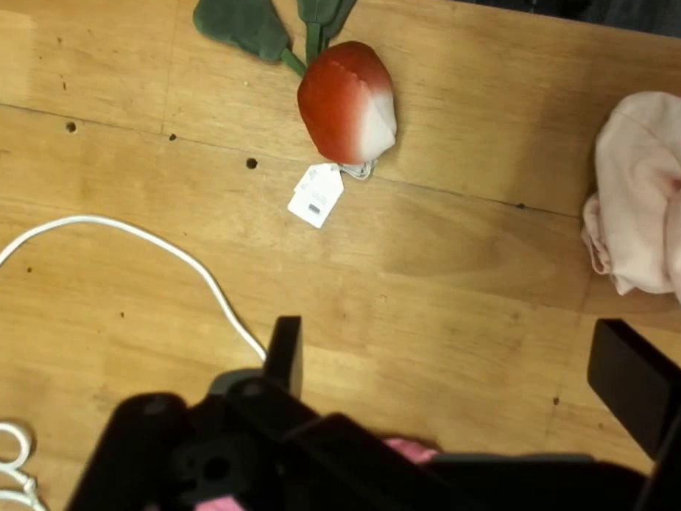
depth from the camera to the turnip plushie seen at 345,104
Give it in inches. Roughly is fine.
14 in
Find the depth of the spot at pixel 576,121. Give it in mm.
414 mm
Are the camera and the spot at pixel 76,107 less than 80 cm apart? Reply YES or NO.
YES
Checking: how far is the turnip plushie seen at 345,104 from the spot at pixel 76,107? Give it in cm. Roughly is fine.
25 cm
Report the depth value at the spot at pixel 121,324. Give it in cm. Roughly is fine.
48 cm
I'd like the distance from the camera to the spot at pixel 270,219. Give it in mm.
455 mm
